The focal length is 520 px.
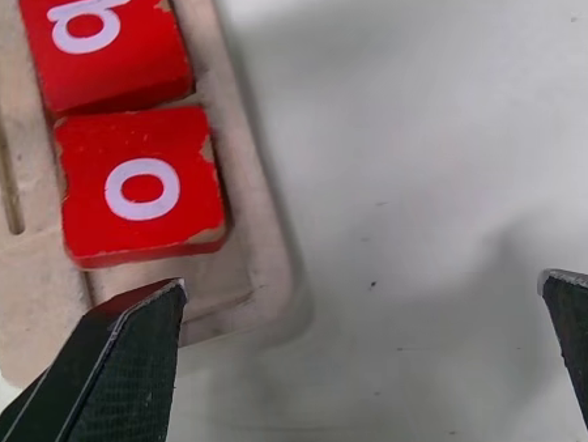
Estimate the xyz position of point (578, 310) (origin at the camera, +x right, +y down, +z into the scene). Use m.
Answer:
(0.049, 0.015, 0.086)

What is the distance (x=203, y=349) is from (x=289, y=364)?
0.068ft

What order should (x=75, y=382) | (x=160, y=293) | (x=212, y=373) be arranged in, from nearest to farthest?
1. (x=75, y=382)
2. (x=160, y=293)
3. (x=212, y=373)

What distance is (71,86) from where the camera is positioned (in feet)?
0.406

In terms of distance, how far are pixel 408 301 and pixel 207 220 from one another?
56 millimetres

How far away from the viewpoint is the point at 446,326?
13.0 cm

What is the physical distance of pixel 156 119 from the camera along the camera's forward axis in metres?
0.120

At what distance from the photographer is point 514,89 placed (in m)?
0.153

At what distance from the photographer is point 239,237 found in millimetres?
124

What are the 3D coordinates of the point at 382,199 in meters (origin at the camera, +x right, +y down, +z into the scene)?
(0.024, -0.006, 0.138)

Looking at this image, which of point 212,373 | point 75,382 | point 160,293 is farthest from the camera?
point 212,373

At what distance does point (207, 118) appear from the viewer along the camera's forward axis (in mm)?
129

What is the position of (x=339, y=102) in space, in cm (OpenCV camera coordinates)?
(1.3, -3.3, 14.4)

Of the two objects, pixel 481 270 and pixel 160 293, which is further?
pixel 481 270

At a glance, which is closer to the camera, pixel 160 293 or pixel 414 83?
pixel 160 293

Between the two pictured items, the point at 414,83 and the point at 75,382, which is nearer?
the point at 75,382

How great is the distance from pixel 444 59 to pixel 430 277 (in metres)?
0.066

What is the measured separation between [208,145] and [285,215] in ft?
0.087

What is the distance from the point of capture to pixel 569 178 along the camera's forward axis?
14.6 cm

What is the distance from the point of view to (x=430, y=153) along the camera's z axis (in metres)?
0.144

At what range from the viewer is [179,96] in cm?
12.9

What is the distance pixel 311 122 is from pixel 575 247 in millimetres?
80

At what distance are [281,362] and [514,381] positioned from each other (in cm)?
5.9
